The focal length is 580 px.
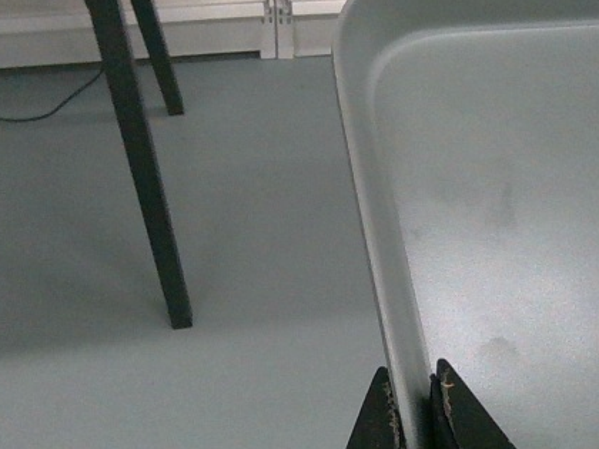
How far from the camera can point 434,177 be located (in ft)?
0.391

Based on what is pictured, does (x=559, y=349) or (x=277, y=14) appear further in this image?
(x=277, y=14)

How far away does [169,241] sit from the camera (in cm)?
93.4

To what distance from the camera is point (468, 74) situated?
134 millimetres

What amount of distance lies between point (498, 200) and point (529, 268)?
1.6cm

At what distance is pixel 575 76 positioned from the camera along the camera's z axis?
135 mm

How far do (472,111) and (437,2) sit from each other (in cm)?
2.7

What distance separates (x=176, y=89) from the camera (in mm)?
1298

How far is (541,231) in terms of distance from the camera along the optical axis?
11.3 centimetres

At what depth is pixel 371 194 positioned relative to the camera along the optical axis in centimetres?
10.7

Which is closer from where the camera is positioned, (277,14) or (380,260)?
(380,260)

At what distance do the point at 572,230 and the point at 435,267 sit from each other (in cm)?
3.0

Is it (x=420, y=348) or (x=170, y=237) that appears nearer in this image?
(x=420, y=348)

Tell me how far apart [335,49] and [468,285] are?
0.058 m

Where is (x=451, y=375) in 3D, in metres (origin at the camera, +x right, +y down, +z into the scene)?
(0.023, 0.023, 0.085)

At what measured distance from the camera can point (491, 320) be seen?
106 mm

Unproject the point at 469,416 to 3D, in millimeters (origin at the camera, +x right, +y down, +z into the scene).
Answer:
(24, 27, 78)
